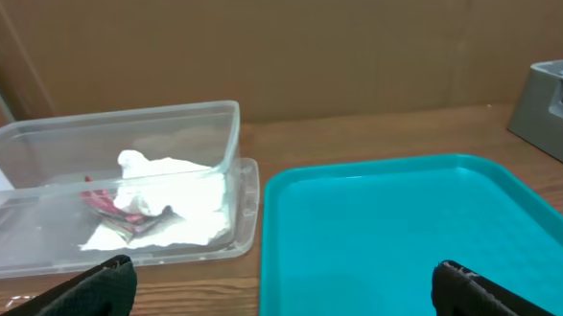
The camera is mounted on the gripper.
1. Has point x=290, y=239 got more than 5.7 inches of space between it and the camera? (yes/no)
yes
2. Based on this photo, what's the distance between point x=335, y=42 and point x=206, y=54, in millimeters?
around 226 millimeters
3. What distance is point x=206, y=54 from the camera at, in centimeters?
around 55.5 centimeters
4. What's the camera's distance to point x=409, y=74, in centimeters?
around 57.1 centimeters
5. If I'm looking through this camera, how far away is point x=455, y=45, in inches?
around 21.5 inches
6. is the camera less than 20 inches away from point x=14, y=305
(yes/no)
yes
